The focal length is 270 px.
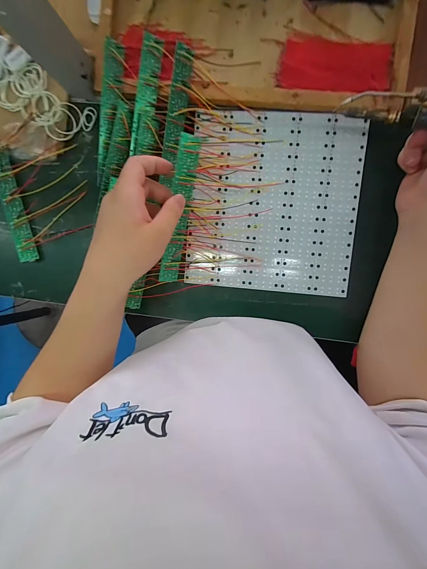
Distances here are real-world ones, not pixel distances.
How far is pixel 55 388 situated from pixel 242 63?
0.480 meters

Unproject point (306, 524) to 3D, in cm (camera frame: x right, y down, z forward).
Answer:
(5.9, 15.3, 17.4)

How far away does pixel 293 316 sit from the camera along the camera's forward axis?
0.406m

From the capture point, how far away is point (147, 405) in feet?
0.800

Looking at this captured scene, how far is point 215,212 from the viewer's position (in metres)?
0.391

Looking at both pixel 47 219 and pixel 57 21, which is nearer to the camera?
pixel 57 21

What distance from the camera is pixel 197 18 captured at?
1.193ft

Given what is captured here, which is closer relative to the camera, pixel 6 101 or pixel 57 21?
pixel 57 21

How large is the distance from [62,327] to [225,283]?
8.41 inches

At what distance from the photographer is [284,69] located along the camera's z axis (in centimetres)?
34.8

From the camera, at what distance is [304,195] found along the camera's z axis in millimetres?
373

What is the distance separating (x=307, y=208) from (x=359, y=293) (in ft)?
0.440

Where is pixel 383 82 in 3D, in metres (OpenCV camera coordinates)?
(0.206, -0.245, 0.332)

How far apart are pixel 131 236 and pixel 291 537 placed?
270mm

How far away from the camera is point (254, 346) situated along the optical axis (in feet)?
1.058

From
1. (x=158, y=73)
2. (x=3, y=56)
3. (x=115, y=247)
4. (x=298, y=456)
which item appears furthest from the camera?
(x=3, y=56)

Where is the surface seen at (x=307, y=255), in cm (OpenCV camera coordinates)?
(13.2, -4.0, 38.2)

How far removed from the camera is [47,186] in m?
0.407

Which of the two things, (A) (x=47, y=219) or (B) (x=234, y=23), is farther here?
(A) (x=47, y=219)

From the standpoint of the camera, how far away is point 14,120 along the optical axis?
15.68 inches

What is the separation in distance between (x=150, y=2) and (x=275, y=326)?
1.511 ft

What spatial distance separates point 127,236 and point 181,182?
3.64 inches

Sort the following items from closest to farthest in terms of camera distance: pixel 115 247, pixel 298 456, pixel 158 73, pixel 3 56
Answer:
pixel 298 456
pixel 115 247
pixel 158 73
pixel 3 56
